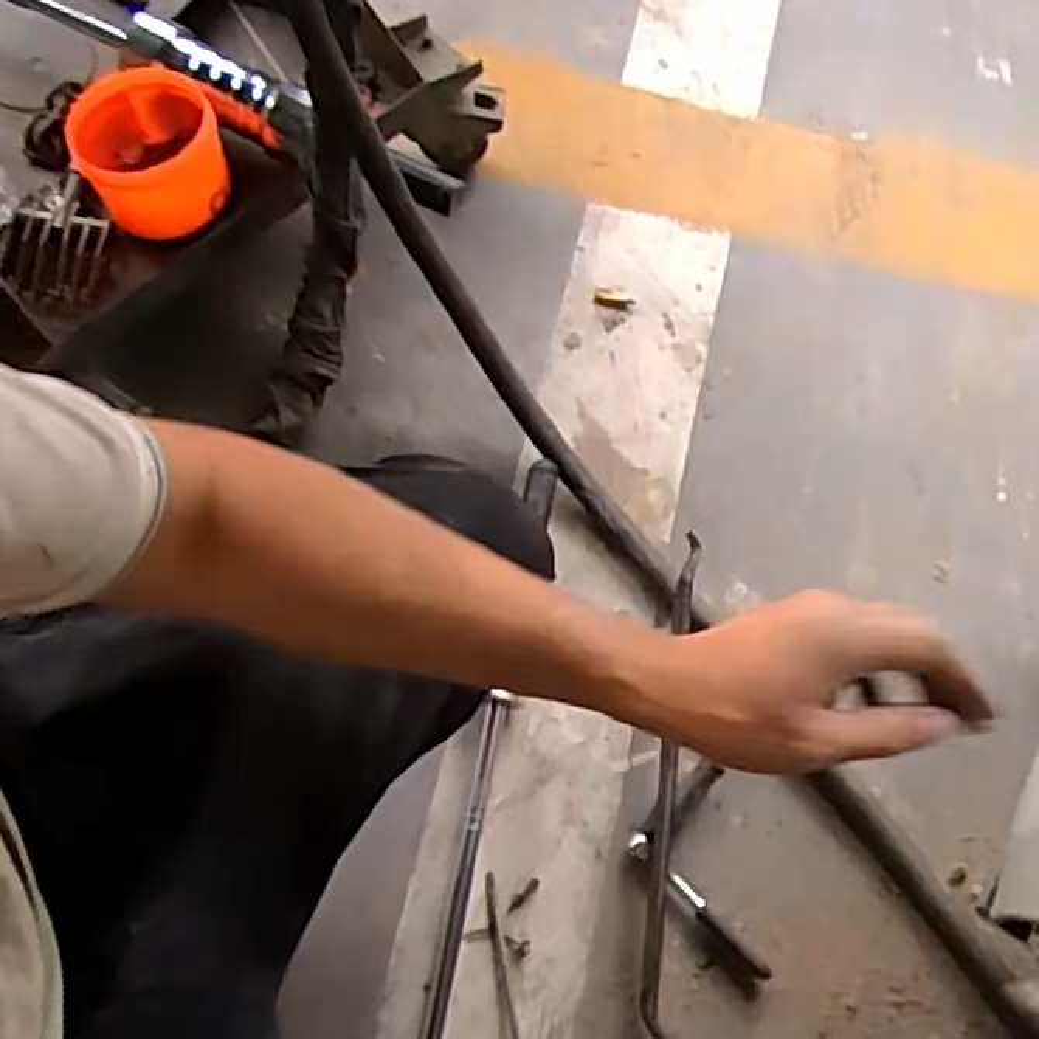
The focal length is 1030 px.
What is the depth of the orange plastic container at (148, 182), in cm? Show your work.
Edge pixels: (146, 66), (146, 240)
Actual size: about 14.1 cm
Apparent size = 240 - 66 = 174 px
Depth = focal length * actual size / apparent size = 1030 * 14.1 / 174 = 83.5 cm
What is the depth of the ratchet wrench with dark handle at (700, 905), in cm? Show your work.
Edge pixels: (631, 834), (772, 975)
Actual size: about 15.5 cm
Apparent size = sqrt((772 - 631)^2 + (975 - 834)^2) = 199 px
Depth = focal length * actual size / apparent size = 1030 * 15.5 / 199 = 80.2 cm
